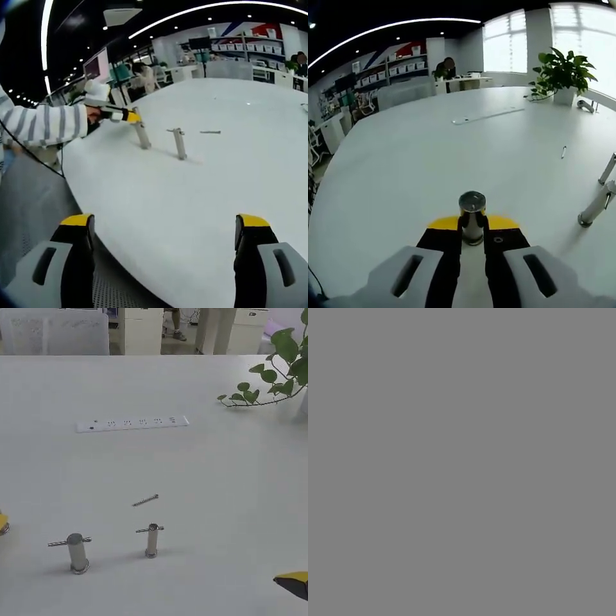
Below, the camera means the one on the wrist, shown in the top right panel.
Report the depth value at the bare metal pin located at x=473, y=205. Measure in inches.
about 3.7 inches
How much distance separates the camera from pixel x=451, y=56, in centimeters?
about 411.4 centimeters
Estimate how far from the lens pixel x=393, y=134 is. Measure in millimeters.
about 376 millimeters
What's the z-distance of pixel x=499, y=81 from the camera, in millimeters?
about 3065 millimeters
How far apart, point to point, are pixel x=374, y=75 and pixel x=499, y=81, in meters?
about 4.071 meters
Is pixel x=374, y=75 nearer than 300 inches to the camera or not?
yep
